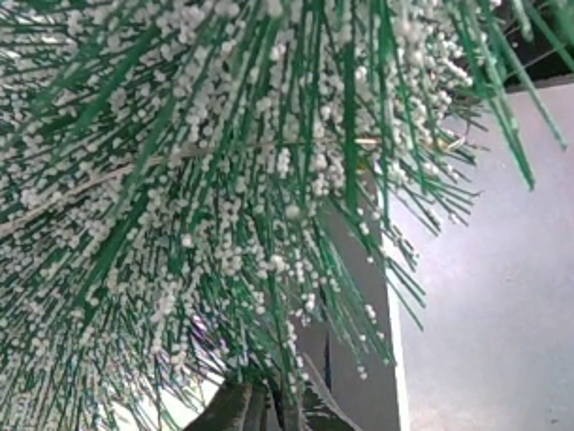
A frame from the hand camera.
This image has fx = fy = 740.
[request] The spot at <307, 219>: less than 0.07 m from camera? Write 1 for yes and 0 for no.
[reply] 0
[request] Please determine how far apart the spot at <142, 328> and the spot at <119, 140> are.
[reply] 0.041 m
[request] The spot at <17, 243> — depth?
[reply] 0.141 m
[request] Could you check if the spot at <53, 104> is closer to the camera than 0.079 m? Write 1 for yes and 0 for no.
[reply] 0
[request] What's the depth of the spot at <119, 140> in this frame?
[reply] 0.124 m
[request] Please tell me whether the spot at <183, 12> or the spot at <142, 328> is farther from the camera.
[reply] the spot at <142, 328>
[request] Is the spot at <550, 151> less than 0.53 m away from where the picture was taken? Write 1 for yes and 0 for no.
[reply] 0
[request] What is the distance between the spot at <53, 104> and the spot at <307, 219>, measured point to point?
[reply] 0.048 m
